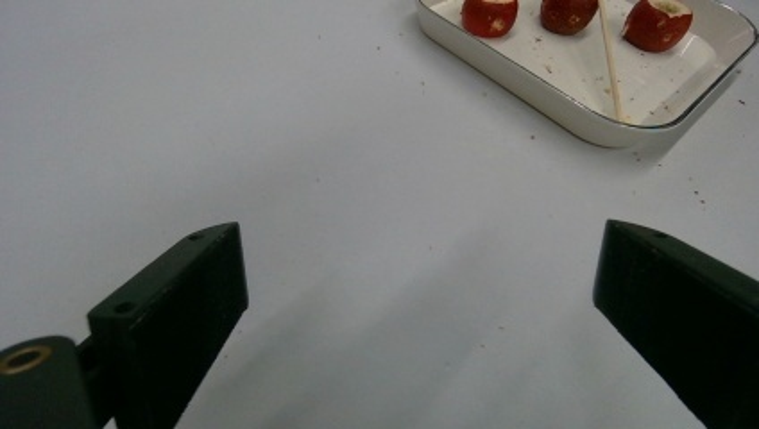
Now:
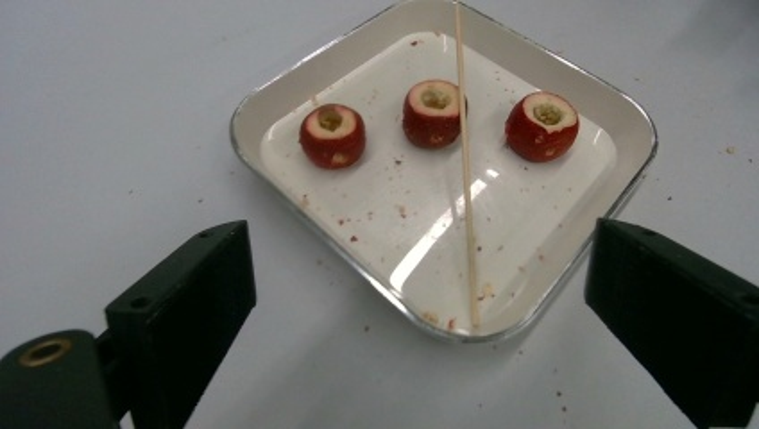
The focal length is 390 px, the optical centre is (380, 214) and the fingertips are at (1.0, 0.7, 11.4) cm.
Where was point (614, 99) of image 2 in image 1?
[715, 8]
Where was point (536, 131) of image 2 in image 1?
[658, 16]
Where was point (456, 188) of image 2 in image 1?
[589, 60]
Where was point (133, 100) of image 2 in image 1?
out of view
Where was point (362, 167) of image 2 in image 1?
[510, 39]
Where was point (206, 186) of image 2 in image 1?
[381, 39]
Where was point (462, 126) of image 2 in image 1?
[598, 9]
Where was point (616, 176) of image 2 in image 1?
[719, 65]
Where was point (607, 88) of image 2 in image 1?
[710, 0]
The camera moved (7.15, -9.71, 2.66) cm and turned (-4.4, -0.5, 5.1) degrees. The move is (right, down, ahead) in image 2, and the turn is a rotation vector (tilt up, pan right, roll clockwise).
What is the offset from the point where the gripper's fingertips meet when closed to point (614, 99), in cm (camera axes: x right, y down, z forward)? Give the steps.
Same point in image 1: (715, 8)
Lens distortion: small
With the camera's turn undone = (715, 8) rotated by (4.4, 0.5, -5.1) degrees = (715, -65)
Shift in y = -65 - 99 = -164 px
Pixels from centre = -65 - 214 = -279 px
Depth = (focal length × move down - pixels from centre × move ahead) / shift = (390 × (-9.71) - (-279) × 2.66) / (-164) = (-3786.9 - (-742.14)) / (-164) = -3044.76 / (-164) = 18.6 cm
Right of the camera ≈ 11.3 cm
Down from the camera ≈ -5.6 cm
From the fingertips = (right, down, depth) - fingertips = (11.3, -5.6, 18.6) - (1.0, 0.7, 11.4) = (10.3, -6.3, 7.2) cm
Is that point where the fingertips would close? no
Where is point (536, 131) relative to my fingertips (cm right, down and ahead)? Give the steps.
Same point in image 1: (658, 16)
Lens distortion: small
With the camera's turn undone = (658, 16) rotated by (4.4, 0.5, -5.1) degrees = (655, -51)
Shift in y = -51 - 131 = -182 px
Pixels from centre = -51 - 214 = -265 px
Depth = (focal length × move down - pixels from centre × move ahead) / shift = (390 × (-9.71) - (-265) × 2.66) / (-182) = (-3786.9 - (-704.9)) / (-182) = -3082 / (-182) = 16.9 cm
Right of the camera = (x - centre x) × depth / focal length = (536 - 380) × 16.9 / 390 = 6.8 cm
Down from the camera = (y - centre y) × depth / focal length = (131 - 214) × 16.9 / 390 = -3.6 cm
From the fingertips = (right, down, depth) - fingertips = (6.8, -3.6, 16.9) - (1.0, 0.7, 11.4) = (5.8, -4.3, 5.5) cm
Is that point where the fingertips would close? no
